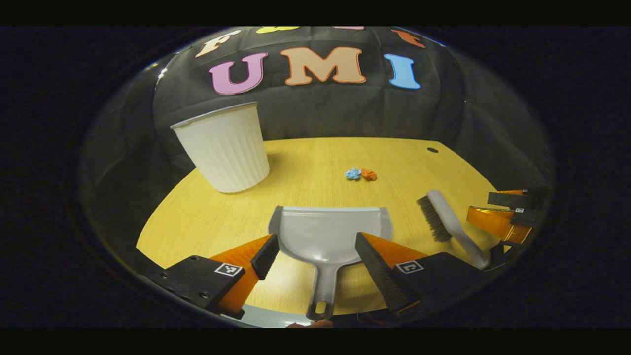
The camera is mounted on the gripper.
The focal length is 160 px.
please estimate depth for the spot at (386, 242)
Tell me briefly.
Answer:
It's about 115 millimeters away.
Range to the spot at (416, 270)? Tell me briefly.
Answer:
I'd say 62 millimeters.
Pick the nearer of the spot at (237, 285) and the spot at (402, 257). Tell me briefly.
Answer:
The nearer one is the spot at (237, 285).
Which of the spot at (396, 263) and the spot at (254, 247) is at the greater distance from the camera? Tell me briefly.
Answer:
The spot at (254, 247) sits farther back.
